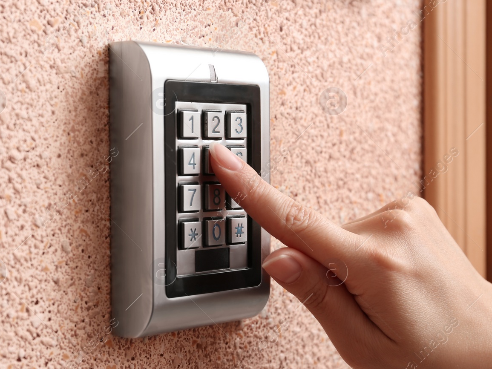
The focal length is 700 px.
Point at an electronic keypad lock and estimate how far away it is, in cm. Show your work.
Location: (181, 186)
Endpoints: (183, 327), (185, 47)
Size in the image = sqrt((185 - 183)^2 + (327 - 47)^2) = 280 px
True size ≈ 11.8 cm
Distance from the camera = focal length * true size / size in the image = 700 * 11.8 / 280 = 29.5 cm
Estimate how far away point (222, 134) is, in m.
0.30
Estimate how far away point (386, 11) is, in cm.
39.0
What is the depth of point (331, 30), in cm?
36.9
